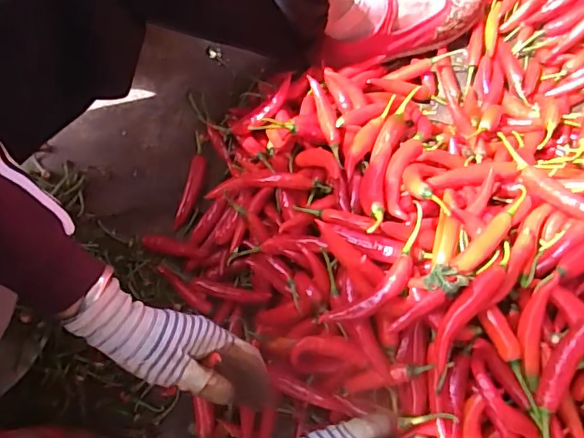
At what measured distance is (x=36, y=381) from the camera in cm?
55.5

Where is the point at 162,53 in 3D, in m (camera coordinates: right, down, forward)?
(-0.171, -0.220, 0.685)

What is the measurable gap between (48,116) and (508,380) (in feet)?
2.040

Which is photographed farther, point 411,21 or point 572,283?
point 411,21

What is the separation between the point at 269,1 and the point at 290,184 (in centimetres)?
17.9

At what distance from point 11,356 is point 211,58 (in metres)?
0.441

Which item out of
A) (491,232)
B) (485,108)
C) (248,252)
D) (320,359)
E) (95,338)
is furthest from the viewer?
(485,108)

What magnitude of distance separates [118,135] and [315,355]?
0.387 metres

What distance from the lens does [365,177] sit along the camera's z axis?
0.517 metres

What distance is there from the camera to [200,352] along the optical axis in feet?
1.370

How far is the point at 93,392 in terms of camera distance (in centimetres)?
55.7

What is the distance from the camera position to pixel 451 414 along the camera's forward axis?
1.411 feet

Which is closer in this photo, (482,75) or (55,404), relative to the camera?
(55,404)

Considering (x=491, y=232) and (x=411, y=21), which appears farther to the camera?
(x=411, y=21)

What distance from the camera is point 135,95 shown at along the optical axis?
0.683 metres

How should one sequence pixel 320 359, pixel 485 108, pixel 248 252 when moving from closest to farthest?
pixel 320 359
pixel 248 252
pixel 485 108

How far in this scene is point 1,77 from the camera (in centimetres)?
65.0

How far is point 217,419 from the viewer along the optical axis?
0.527 meters

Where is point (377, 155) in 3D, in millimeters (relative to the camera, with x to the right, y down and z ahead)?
(87, -64, 529)

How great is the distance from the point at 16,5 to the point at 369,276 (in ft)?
1.651

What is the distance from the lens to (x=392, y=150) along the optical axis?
535mm

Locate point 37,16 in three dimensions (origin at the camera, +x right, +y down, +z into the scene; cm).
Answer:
(-29.7, -23.6, 60.0)
